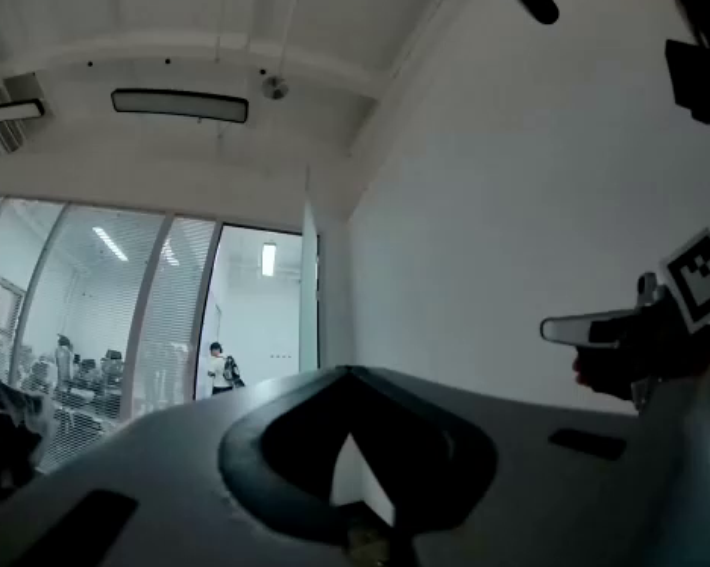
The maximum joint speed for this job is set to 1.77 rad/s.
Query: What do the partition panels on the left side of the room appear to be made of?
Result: The partition panels appear to be made of glass.
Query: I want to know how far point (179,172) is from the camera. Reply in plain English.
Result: Looking through the camera, point (179,172) is about 1.75 meters away.
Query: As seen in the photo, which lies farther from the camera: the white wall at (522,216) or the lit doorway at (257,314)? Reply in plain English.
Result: When the white wall at (522,216) and the lit doorway at (257,314) are compared by camera distance, the farther is the lit doorway.
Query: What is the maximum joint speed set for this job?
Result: The maximum joint speed is set to 1.77 rad/s.
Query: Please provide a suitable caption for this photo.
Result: A gripper's view of an office room with a person beyond an open doorway.
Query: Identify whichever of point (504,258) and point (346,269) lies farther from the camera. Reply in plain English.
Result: Of point (504,258) and point (346,269), the more distant from the viewpoint is point (346,269).
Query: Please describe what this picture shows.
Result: The picture shows a wide-angle view of an indoor room with pale walls, a glass partition and an open doorway through which a person with a backpack is visible, with dark and grey equipment in the foreground.
